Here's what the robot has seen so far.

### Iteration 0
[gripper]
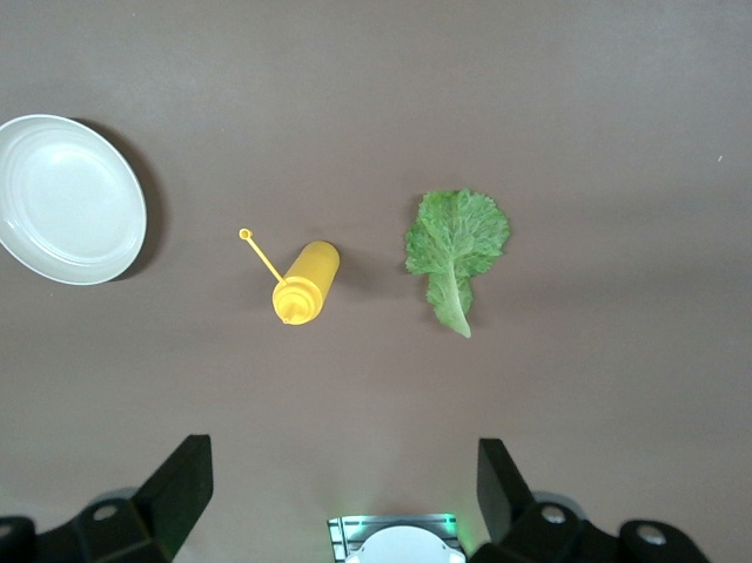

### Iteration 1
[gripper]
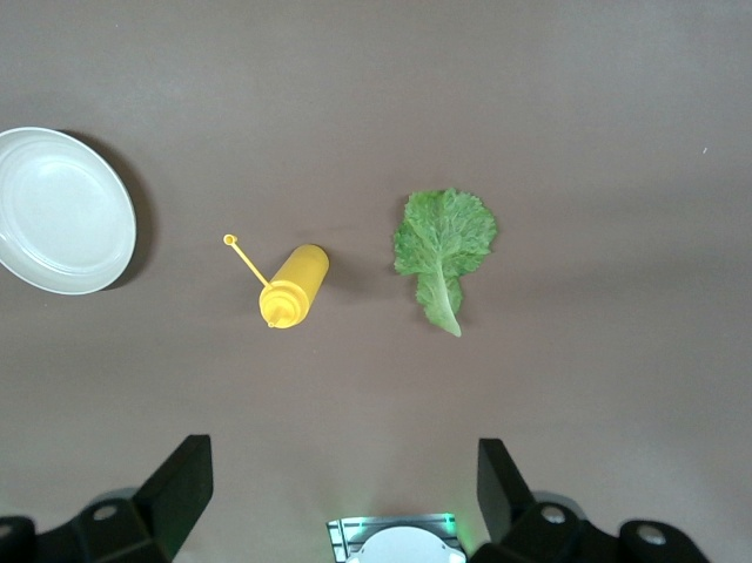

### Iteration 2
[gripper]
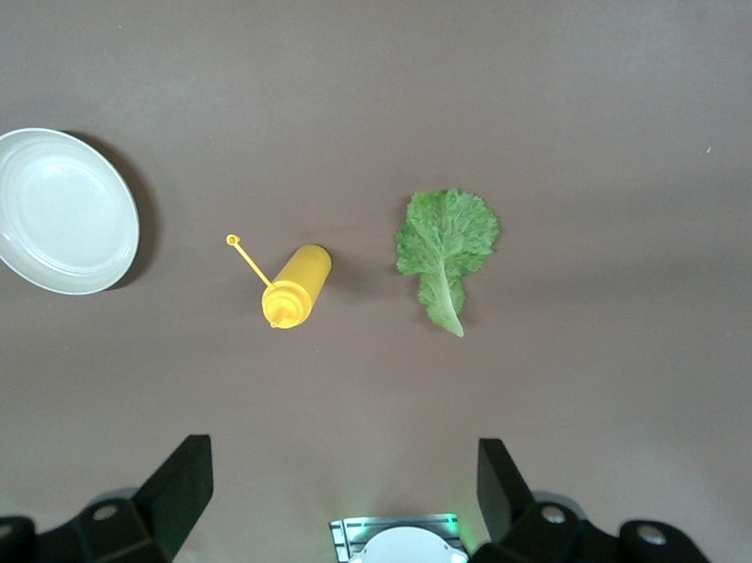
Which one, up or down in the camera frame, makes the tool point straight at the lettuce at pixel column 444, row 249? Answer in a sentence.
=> Move up in the image.
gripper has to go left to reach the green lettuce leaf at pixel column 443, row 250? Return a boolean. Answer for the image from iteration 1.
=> false
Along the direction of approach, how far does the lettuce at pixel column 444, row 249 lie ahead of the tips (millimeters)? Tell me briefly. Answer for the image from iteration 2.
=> 368 mm more.
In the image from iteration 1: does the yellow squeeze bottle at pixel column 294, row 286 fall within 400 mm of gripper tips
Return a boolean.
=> true
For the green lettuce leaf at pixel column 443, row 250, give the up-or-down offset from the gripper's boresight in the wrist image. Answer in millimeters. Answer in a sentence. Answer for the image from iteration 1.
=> Moving 56 mm up aligns it.
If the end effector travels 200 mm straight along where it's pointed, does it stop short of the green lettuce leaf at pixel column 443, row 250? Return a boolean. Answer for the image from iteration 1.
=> true
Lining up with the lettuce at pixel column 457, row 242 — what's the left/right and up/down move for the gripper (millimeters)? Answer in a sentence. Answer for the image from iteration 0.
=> That's 104 mm to the right and 65 mm up.
